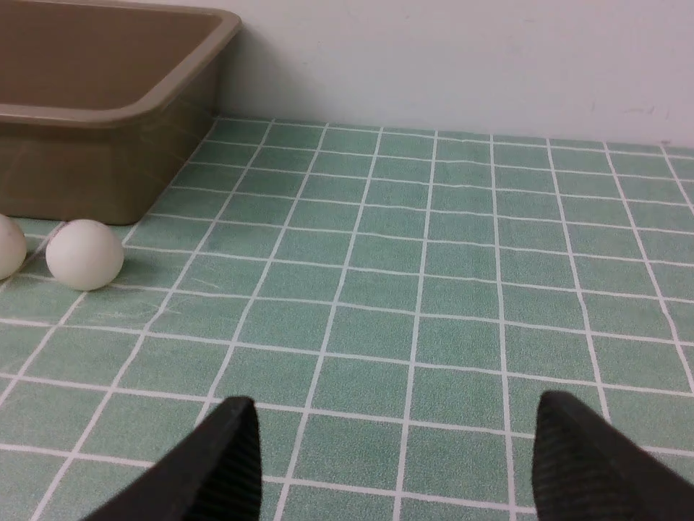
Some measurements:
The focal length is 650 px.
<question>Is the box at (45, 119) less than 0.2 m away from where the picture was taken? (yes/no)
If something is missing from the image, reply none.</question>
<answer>No</answer>
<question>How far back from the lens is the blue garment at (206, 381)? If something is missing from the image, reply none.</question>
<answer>none</answer>
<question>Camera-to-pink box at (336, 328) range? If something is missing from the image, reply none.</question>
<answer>none</answer>
